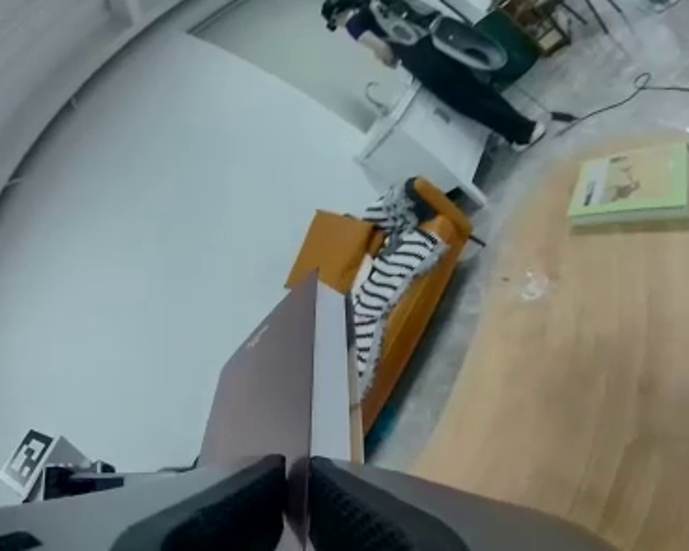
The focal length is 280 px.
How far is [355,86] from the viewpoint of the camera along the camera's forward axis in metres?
2.32

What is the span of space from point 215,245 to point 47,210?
1.17 meters

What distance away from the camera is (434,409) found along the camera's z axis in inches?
44.09

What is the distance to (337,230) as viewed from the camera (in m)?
1.67

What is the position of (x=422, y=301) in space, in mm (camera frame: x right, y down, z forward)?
(349, 111, 1251)

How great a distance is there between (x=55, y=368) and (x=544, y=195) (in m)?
2.40

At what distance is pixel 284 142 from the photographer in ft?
6.08

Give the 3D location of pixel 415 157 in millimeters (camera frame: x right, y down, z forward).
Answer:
(452, -739, 1753)

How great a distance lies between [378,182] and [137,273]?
5.688 ft

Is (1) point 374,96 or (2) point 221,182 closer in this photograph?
(2) point 221,182

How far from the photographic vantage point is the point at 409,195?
54.24 inches

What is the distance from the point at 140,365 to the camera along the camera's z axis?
4.392 feet

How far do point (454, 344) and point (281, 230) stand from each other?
1.20 meters

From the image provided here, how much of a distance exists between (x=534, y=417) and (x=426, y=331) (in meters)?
1.16

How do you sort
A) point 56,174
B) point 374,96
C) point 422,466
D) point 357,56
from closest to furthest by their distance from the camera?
point 422,466 < point 56,174 < point 374,96 < point 357,56

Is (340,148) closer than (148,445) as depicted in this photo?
No

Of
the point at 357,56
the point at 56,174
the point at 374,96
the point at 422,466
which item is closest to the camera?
the point at 422,466

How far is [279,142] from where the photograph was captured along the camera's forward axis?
183.9 centimetres

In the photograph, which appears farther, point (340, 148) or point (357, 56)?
point (357, 56)

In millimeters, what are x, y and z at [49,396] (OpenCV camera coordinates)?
(-1800, 697, 1069)

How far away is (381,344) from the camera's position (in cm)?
115.4

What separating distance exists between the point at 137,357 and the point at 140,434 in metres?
0.49

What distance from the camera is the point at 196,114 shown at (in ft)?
5.43
